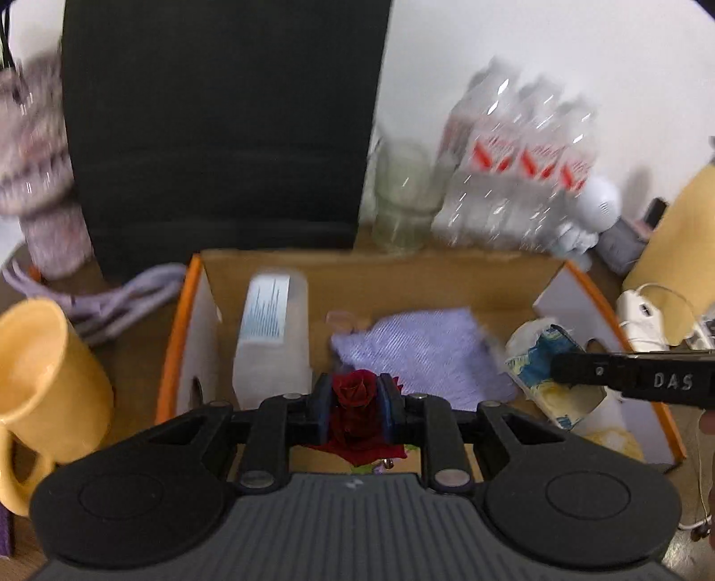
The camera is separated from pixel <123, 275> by 27.3 cm.
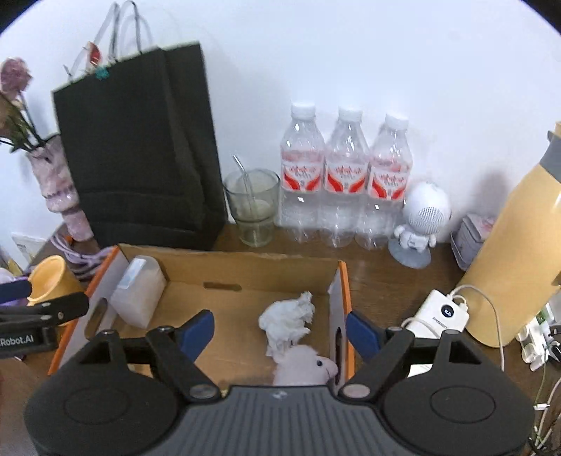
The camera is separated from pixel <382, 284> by 38.0 cm.
